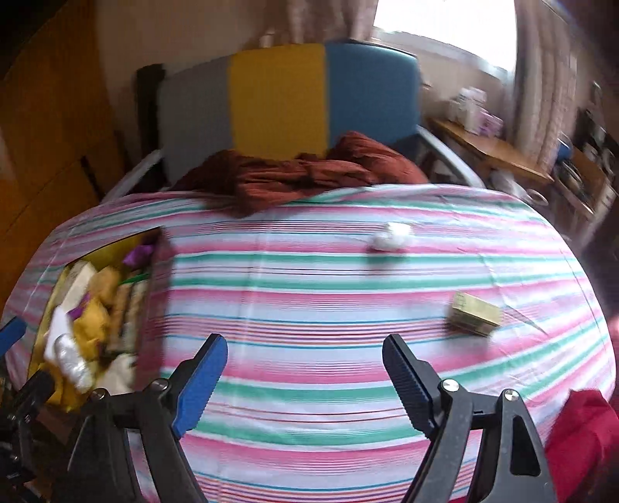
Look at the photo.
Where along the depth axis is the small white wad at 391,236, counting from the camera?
314mm.
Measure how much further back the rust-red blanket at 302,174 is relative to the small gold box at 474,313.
192mm.
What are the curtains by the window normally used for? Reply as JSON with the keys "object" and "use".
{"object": "curtains", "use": "blocking light and giving privacy"}
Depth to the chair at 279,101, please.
734mm.
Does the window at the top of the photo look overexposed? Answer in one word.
Yes
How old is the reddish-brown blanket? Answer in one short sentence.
I can't tell the blanket's age from a photo.
